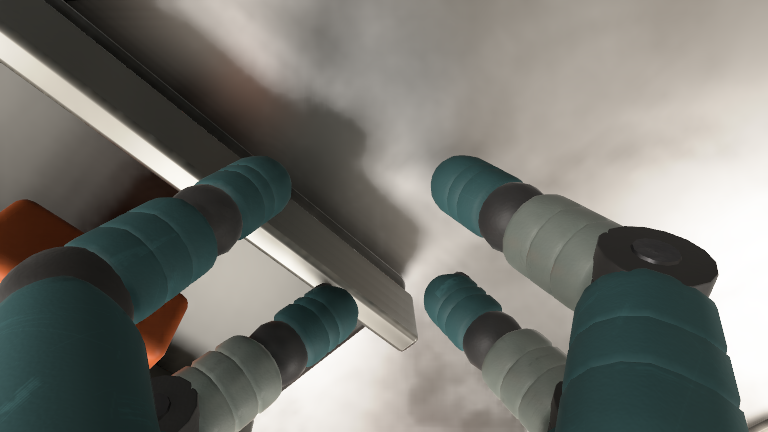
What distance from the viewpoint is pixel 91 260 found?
0.239ft

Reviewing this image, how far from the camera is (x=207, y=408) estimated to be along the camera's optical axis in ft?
0.311

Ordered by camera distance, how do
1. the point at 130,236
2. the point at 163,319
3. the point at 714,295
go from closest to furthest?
1. the point at 130,236
2. the point at 163,319
3. the point at 714,295

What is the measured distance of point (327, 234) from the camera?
0.154m

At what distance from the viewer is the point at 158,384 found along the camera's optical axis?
9.7cm

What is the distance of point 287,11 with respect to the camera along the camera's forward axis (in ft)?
0.445

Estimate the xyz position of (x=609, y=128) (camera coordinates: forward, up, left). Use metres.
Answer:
(0.158, 0.030, -0.077)

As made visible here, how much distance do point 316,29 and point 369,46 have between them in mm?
17

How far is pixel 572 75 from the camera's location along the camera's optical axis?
0.148 metres

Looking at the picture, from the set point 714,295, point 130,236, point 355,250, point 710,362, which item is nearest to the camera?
point 710,362

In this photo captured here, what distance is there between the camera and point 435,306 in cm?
12.9

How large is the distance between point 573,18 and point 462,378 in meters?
0.157

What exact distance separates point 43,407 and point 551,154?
0.153 meters

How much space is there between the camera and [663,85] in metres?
0.151

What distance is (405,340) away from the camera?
0.504 ft

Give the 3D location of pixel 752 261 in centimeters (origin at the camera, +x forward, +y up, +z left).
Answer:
(18.9, -1.9, -15.1)

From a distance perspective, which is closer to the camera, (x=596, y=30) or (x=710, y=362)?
(x=710, y=362)

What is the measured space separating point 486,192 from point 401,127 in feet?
0.199

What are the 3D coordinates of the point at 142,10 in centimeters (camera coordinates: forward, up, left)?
(13.4, 6.0, 7.0)

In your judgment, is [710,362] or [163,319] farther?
[163,319]

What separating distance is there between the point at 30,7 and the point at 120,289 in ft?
0.284

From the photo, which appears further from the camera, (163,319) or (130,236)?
(163,319)

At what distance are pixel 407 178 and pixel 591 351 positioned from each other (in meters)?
0.111
